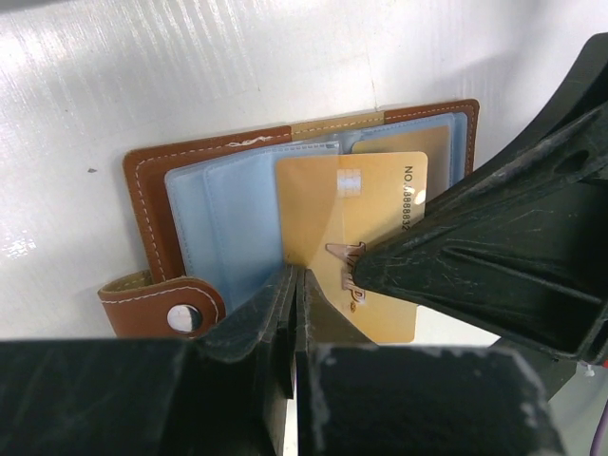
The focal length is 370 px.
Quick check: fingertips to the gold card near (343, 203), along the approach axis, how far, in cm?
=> Around 1.8cm
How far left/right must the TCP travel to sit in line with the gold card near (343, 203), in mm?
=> Right by 18mm
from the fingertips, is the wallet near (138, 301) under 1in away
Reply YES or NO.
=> NO
